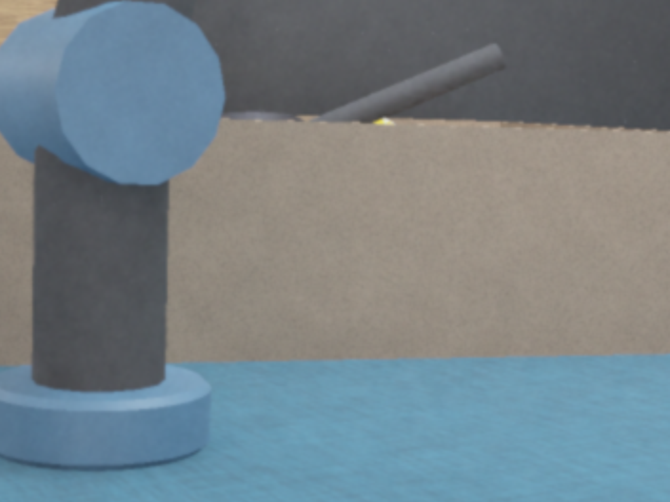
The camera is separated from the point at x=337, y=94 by 1516 mm.
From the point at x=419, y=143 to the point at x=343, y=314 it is 135 mm.
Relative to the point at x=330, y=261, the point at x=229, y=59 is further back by 480 mm.
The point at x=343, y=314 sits 1017 mm from the camera.
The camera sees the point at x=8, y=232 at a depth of 950 mm.
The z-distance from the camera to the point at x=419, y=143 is 1018 mm.
